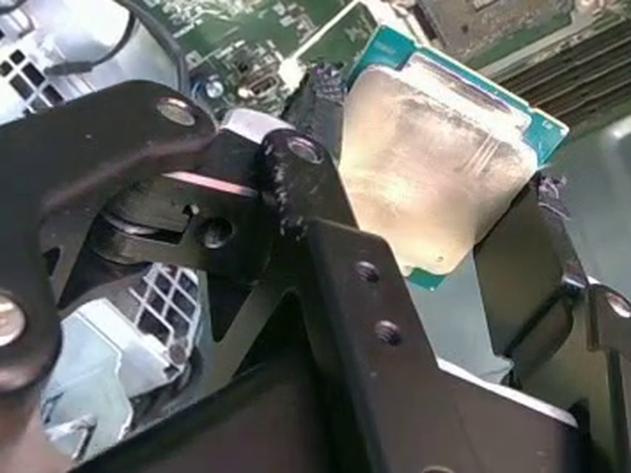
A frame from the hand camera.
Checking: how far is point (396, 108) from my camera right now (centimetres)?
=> 13.6 centimetres
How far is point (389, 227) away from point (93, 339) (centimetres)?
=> 22.2 centimetres
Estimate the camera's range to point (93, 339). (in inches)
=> 13.2 inches
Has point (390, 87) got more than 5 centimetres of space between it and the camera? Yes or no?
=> yes
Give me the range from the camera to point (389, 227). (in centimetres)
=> 15.3 centimetres
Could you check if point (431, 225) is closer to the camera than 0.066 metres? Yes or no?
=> no
